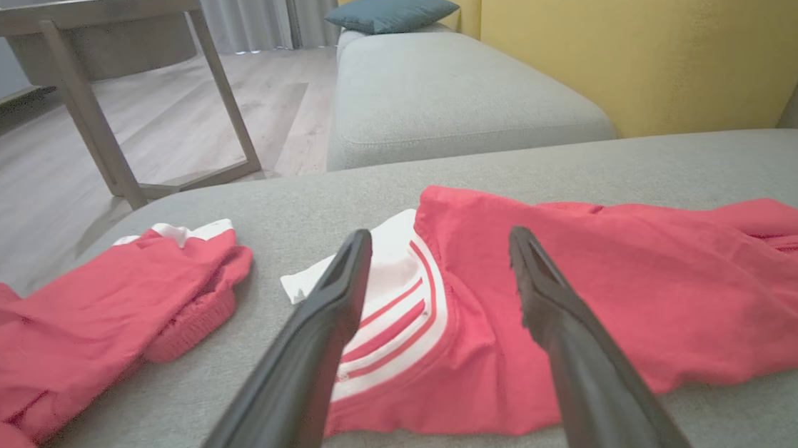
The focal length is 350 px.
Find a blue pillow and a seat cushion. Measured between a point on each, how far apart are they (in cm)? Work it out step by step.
Blue pillow: pixel (395, 12), depth: about 152.8 cm
Seat cushion: pixel (436, 99), depth: about 68.8 cm
Gap in the image plane: about 67.8 cm
Depth gap = 152.8 - 68.8 = 84.0 cm
Distance = sqrt(gap in the image plane^2 + depth gap^2) = sqrt(67.8^2 + 84.0^2) = 107.9 cm
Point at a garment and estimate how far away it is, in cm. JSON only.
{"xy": [738, 292], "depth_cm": 20.2}
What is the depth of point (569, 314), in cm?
7.5
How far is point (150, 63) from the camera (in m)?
0.775
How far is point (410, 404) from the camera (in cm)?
17.2
